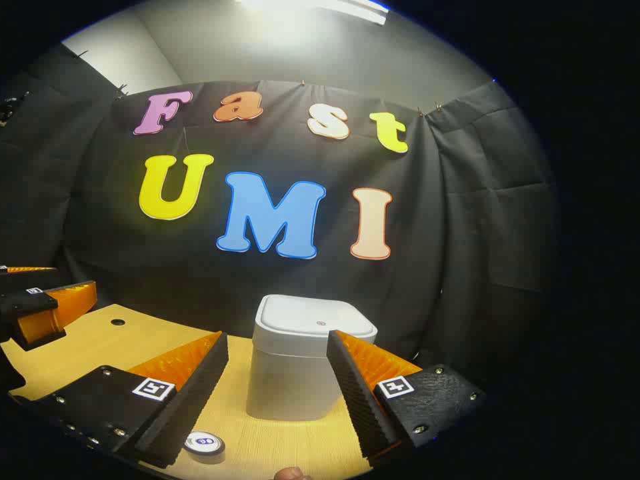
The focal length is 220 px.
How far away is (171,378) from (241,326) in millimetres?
671

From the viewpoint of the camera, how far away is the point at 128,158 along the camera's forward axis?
1.695ft

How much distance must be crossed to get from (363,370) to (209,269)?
0.656m

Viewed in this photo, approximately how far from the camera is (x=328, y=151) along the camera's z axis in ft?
2.455

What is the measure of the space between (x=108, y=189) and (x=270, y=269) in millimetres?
750

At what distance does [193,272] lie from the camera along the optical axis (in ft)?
1.989

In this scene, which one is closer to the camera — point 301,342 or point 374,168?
point 301,342

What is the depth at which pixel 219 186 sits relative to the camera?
0.638 m

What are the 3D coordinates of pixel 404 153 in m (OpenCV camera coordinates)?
(0.398, -0.431, 0.834)

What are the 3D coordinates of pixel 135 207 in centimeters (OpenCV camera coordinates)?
(-64.7, -14.2, 53.9)

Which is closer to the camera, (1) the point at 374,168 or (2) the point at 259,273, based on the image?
(2) the point at 259,273

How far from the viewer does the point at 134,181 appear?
0.533 m

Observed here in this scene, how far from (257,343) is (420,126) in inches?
48.57

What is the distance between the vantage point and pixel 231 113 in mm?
656

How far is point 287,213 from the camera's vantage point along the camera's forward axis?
0.691 m

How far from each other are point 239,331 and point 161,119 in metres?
1.029

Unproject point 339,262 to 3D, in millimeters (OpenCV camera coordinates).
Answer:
(67, 87, 734)

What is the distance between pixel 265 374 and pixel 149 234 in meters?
0.643

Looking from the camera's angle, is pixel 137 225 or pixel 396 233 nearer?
pixel 137 225

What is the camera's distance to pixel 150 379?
0.154 ft

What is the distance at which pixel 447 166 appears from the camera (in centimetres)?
84.0
